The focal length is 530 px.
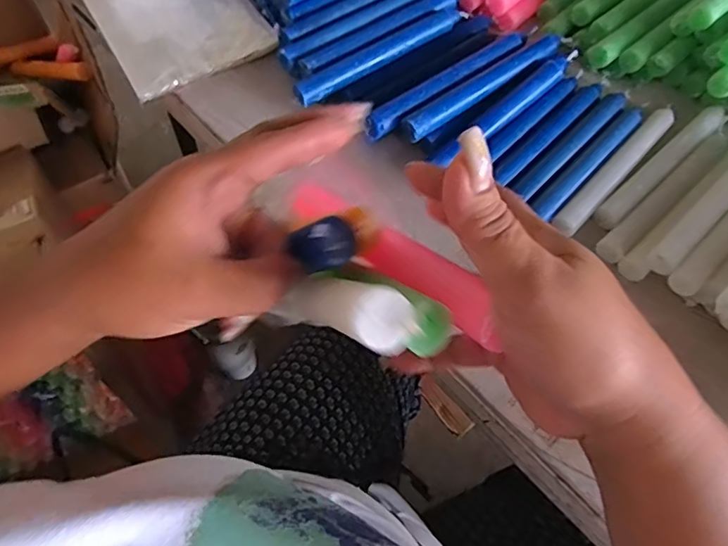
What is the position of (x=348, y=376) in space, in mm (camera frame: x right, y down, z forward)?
(-16, 110, 571)

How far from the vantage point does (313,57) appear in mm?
502

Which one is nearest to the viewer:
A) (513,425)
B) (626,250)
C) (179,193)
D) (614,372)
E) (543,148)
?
(614,372)

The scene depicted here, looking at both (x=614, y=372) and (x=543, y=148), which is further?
(x=543, y=148)

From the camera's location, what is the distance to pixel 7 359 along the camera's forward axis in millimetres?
243

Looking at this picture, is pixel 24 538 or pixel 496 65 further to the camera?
pixel 496 65

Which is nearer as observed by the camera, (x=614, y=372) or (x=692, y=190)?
(x=614, y=372)

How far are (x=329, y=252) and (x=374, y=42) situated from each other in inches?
14.11

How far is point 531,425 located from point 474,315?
21.8 cm

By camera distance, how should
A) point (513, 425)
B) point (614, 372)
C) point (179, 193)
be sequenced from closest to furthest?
point (614, 372), point (179, 193), point (513, 425)

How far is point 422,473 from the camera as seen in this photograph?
3.454 ft

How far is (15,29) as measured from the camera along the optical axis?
0.836 m

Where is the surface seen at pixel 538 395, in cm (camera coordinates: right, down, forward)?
(7.0, 5.0, 21.6)

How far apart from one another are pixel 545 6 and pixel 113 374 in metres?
0.791

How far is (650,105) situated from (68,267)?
21.93 inches

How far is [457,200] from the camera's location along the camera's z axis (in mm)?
180

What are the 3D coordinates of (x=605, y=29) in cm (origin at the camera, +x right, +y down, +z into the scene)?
(24.7, -25.0, 54.9)

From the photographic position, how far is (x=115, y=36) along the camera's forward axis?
21.55 inches

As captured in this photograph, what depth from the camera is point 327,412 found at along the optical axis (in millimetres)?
534

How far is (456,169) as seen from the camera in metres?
0.179

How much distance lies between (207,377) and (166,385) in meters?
0.066

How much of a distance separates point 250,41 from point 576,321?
0.503m

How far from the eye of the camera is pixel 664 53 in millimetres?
533
